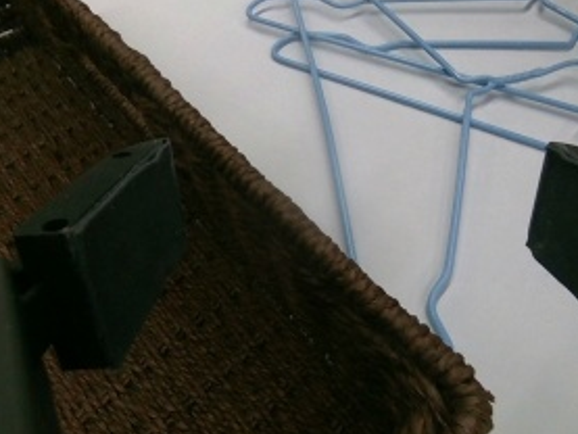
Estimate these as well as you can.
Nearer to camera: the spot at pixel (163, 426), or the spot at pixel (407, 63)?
the spot at pixel (163, 426)
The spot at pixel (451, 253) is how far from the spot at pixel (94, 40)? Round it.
7 inches
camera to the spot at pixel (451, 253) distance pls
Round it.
9 inches
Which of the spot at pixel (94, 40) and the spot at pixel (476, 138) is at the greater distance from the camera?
the spot at pixel (476, 138)
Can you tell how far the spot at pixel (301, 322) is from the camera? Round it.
8 inches
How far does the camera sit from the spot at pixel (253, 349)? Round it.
8 inches
